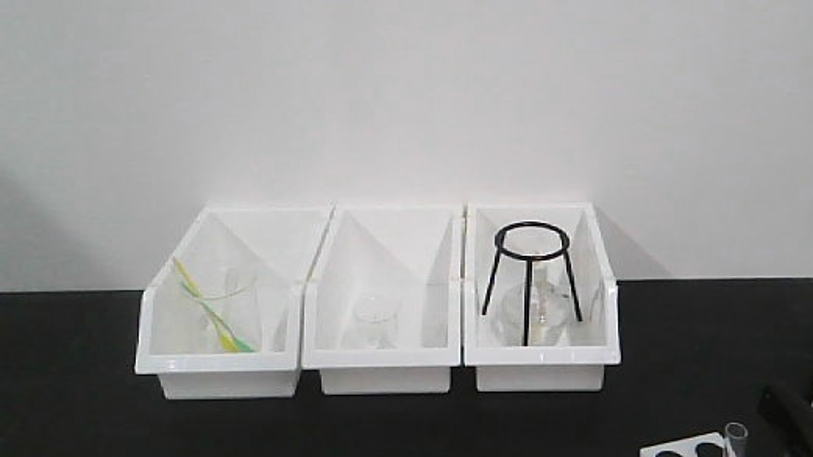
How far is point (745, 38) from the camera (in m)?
0.87
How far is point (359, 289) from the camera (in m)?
0.96
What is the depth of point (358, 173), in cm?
91.6
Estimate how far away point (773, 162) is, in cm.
93.5
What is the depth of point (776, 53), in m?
0.88
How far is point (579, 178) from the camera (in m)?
0.93
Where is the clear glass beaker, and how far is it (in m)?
(375, 314), 0.902 m
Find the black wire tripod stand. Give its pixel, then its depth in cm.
(529, 242), 94.5 cm
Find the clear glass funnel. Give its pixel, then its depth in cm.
(236, 315), 90.8 cm
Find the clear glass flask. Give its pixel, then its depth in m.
(551, 312), 0.874 m
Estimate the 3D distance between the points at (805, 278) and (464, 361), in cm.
50.0
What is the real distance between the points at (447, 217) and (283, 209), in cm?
19.8
